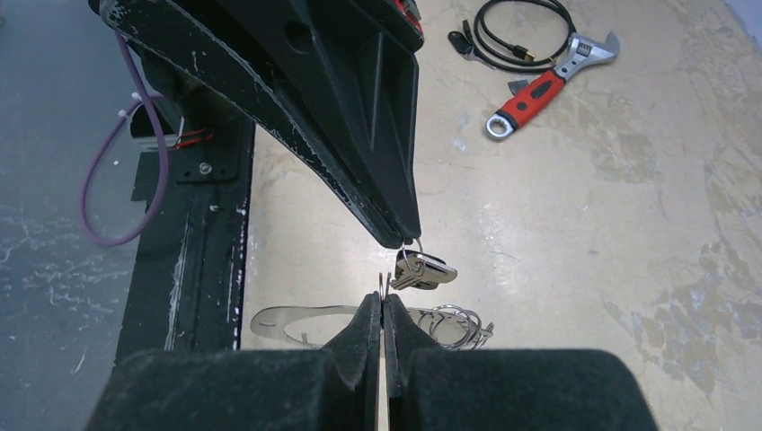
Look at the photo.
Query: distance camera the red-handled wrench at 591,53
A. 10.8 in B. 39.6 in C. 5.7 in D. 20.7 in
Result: D. 20.7 in
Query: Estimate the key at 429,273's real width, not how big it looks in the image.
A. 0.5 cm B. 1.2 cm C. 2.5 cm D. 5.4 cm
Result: C. 2.5 cm
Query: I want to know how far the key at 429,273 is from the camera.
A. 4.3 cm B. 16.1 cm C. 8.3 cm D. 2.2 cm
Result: B. 16.1 cm
